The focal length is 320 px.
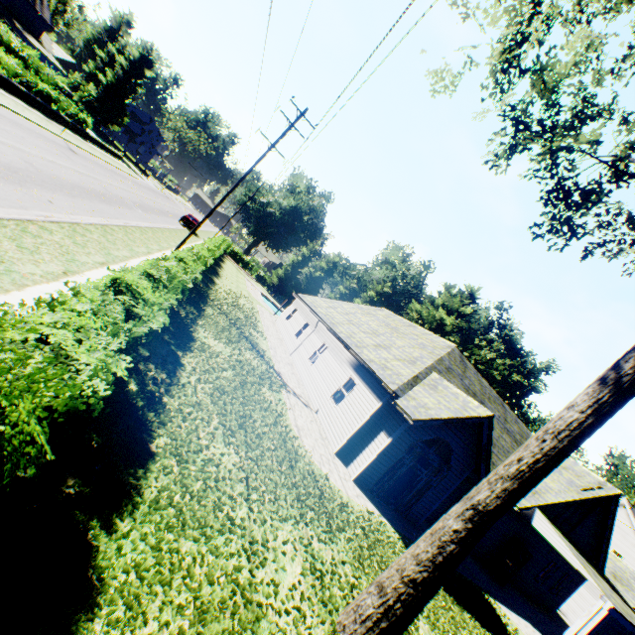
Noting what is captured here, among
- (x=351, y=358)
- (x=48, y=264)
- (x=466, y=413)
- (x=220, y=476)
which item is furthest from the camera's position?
(x=351, y=358)

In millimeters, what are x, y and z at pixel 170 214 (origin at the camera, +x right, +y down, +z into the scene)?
(-16938, -11805, 36500)

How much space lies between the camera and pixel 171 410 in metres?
6.72

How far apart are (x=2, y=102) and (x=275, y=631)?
26.5 metres

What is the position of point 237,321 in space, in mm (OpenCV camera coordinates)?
(-4595, 257, 18266)

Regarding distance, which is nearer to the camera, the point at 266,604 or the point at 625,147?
the point at 266,604

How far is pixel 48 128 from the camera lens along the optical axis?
2145 cm

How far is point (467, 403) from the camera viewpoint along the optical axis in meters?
12.5

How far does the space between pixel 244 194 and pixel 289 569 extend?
73158 mm

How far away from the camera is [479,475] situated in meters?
12.7

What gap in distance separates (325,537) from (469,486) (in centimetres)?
1085

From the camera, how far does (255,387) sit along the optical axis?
11.7 m

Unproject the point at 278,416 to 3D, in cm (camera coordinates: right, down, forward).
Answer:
(-139, 349, 1123)

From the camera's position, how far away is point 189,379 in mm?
8500

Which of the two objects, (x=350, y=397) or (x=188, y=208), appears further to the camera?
(x=188, y=208)

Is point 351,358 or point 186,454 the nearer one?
point 186,454

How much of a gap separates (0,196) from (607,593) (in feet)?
85.6

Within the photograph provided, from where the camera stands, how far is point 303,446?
10.8 meters

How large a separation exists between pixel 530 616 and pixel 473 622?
31.0 ft

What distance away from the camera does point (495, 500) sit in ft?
16.8

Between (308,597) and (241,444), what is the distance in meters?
3.37

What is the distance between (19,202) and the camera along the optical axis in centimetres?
930

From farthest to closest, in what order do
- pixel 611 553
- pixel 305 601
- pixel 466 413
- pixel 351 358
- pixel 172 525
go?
1. pixel 611 553
2. pixel 351 358
3. pixel 466 413
4. pixel 305 601
5. pixel 172 525
